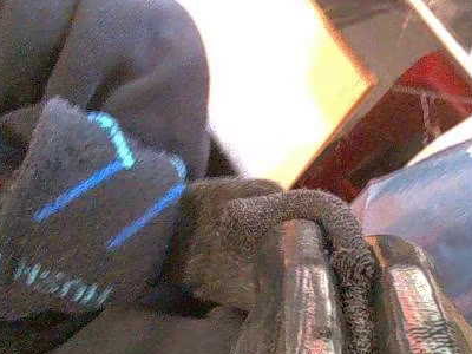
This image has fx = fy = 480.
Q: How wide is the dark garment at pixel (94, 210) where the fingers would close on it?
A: around 40 millimetres
